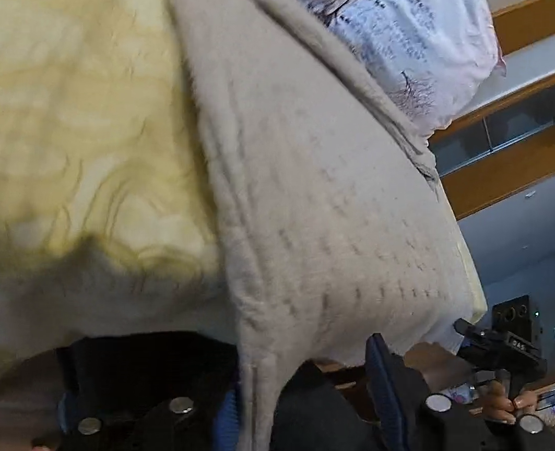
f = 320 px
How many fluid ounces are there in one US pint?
There are 16 US fluid ounces in one US pint.

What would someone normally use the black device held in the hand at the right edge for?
It looks like a camera, which is normally used for taking photos or videos.

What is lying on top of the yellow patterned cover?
A large beige-grey cloth is lying on top of it.

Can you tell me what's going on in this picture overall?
A large piece of beige-grey fabric is spread out over a yellow patterned surface that looks like a bed. Dark gripper parts with round screw heads show along the bottom, and a hand holding a black device appears at the right edge. A pale, flowery item sits near the top right.

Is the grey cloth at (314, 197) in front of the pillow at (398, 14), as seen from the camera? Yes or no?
yes

